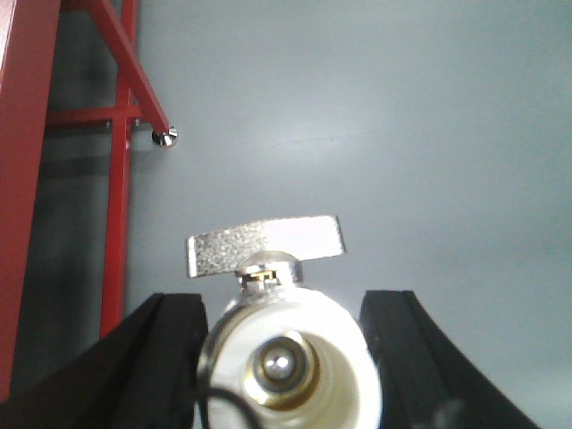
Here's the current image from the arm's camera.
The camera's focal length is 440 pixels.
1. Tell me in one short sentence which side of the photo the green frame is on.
The frame is on the left side, but it is red, not green.
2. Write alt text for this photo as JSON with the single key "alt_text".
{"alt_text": "Black gripper fingers on either side of a white fitting with a metal handle, above a grey surface beside a red frame"}
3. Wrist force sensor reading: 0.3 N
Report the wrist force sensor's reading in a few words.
0.3 N
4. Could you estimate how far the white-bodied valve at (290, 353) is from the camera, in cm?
~11.7 cm
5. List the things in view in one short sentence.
A white rounded fitting with a flat metal handle, two black gripper fingers, a dark cable, a red frame and a plain grey surface are in view.
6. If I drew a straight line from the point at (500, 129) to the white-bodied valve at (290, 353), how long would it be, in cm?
~136.3 cm
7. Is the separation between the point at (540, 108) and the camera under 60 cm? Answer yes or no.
No
